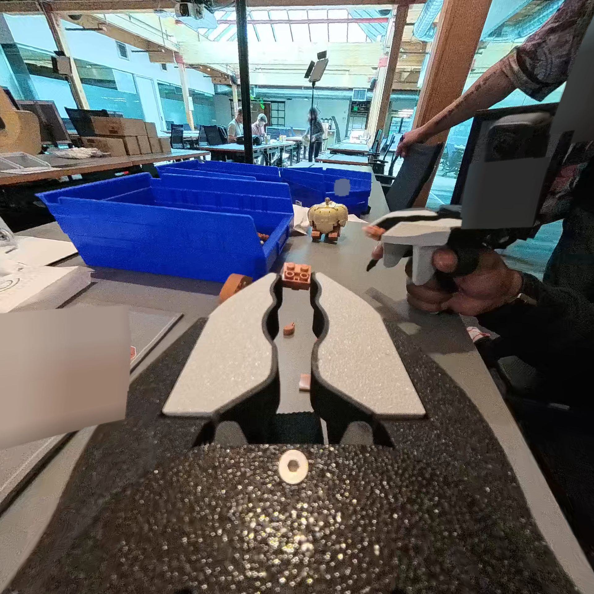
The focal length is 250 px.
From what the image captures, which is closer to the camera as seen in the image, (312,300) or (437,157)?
(312,300)

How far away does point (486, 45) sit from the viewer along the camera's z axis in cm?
414.2

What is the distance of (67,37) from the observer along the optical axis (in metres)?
4.979

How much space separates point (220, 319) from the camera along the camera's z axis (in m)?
0.093

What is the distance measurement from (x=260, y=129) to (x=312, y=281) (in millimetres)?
5661

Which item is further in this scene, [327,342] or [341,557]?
[327,342]

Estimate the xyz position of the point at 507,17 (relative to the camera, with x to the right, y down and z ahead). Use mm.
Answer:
(2804, -3727, 3319)

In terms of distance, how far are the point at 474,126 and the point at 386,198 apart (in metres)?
0.492

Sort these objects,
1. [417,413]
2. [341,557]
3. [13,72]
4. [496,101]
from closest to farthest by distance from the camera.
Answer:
[341,557] → [417,413] → [496,101] → [13,72]

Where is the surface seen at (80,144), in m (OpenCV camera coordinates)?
(-1.853, -1.305, 2.131)

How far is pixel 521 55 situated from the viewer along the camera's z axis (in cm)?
77.6

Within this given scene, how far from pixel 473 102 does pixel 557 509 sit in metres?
1.192

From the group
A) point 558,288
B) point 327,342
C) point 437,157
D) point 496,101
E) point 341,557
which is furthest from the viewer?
point 496,101

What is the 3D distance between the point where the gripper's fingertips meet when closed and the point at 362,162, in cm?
391.7

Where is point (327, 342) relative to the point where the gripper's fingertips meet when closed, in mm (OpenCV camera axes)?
(11, 26, -60)

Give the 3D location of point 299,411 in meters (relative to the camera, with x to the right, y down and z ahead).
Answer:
(0.002, 0.090, 0.197)

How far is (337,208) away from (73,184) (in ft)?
6.313

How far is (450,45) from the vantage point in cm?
119.0

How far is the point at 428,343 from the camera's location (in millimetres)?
270

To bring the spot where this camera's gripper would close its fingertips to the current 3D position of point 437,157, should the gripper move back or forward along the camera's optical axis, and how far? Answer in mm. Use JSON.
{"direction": "forward", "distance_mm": 653}

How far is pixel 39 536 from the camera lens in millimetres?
131

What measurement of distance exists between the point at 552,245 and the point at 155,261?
3826mm

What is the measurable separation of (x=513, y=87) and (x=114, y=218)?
4.041ft

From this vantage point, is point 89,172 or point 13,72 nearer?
point 89,172

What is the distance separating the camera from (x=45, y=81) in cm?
477.9

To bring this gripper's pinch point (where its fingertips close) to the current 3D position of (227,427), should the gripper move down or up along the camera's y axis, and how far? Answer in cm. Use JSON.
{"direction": "down", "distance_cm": 4.1}

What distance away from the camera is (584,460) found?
0.653 feet
